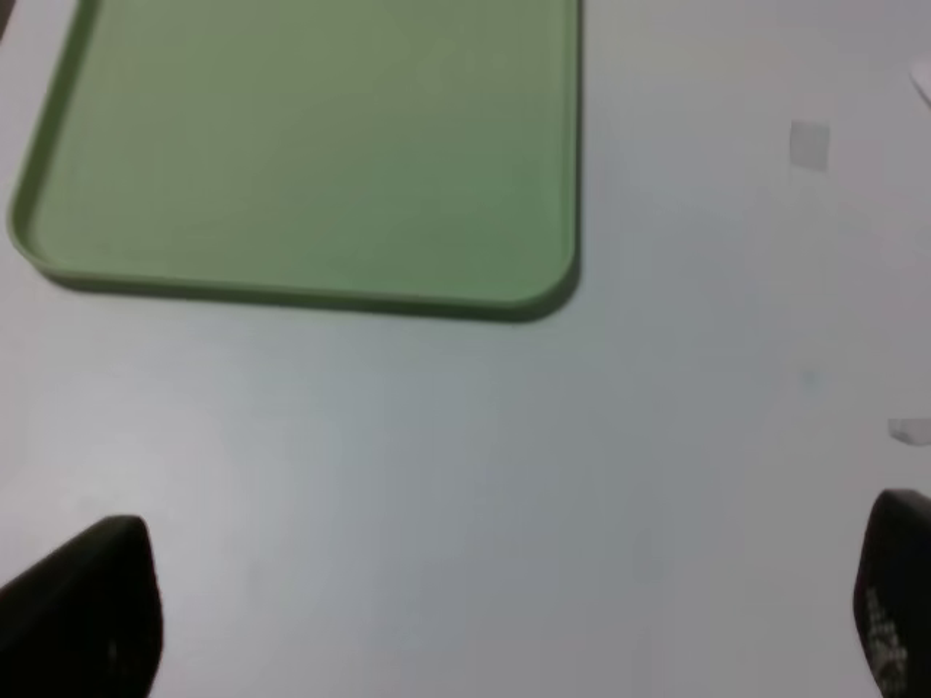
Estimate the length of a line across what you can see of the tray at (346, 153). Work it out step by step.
Actual size: about 25.4 cm
Opposite edges: (30, 155), (575, 159)
Size in the image = sqrt((575 - 30)^2 + (159 - 155)^2) = 545 px
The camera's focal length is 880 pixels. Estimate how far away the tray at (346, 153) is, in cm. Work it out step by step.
Distance = focal length * actual size / size in the image = 880 * 25.4 / 545 = 41.0 cm
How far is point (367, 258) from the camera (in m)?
0.400
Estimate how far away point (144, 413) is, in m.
0.371
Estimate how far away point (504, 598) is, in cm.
34.3
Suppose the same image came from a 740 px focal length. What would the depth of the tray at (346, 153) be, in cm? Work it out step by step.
Distance = focal length * actual size / size in the image = 740 * 25.4 / 545 = 34.5 cm
